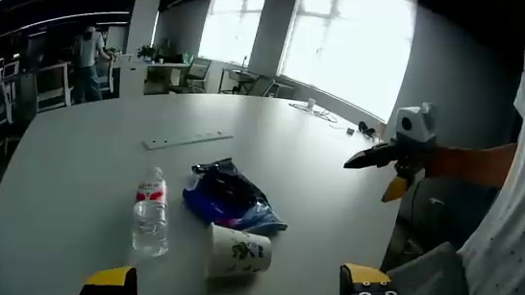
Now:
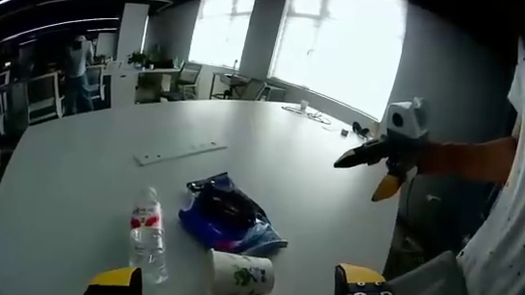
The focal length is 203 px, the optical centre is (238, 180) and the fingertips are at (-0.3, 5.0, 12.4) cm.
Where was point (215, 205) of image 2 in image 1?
[218, 186]
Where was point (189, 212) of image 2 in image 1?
[193, 192]
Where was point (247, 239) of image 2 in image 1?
[247, 219]
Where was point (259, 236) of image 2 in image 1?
[259, 218]
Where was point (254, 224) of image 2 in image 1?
[254, 205]
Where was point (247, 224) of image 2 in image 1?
[248, 205]
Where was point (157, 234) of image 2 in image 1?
[160, 208]
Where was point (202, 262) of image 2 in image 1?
[202, 238]
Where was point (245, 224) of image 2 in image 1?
[246, 205]
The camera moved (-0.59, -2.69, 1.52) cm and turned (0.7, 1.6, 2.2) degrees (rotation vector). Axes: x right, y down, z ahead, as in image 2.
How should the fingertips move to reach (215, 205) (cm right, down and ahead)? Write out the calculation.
Match in image 1: (218, 186)
Lens distortion: small
With the camera's turn undone = (218, 186) rotated by (-0.7, -1.6, -2.2) degrees = (213, 189)
Shift in y = 189 − 205 = -16 px
Pixels from centre = 189 − 180 = 9 px
Depth = (focal length × move down − pixels from centre × move ahead) / shift = (203 × (-2.69) − 9 × 1.52) / (-16) = (-546.07 − 13.68) / (-16) = -559.75 / (-16) = 35.0 cm
Right of the camera ≈ -4.1 cm
Down from the camera ≈ 4.4 cm
Offset = (right, down, depth) − fingertips = (-4.1, 4.4, 35.0) − (-0.3, 5.0, 12.4) = (-3.8, -0.6, 22.6) cm
Between the fingers? no
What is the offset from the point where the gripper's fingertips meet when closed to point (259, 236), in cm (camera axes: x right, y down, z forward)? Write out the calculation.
Match in image 1: (259, 218)
Lens distortion: too large to triangulate
Depth ≈ 31.8 cm
Right of the camera ≈ 3.3 cm
Down from the camera ≈ 9.2 cm
Offset = (right, down, depth) − fingertips = (3.3, 9.2, 31.8) − (-0.3, 5.0, 12.4) = (3.6, 4.2, 19.4) cm
Between the fingers? no
